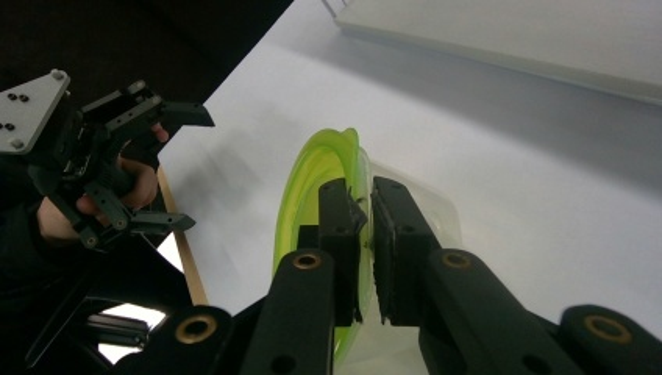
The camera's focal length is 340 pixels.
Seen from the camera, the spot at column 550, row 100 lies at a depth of 0.188 m.
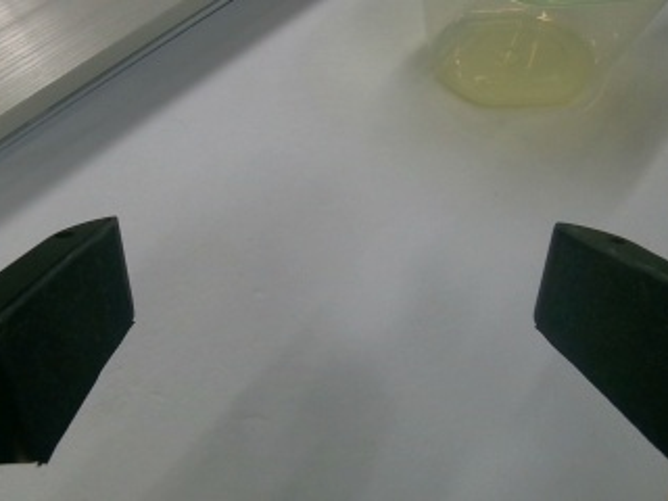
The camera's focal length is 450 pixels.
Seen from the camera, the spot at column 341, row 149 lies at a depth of 0.189 m.
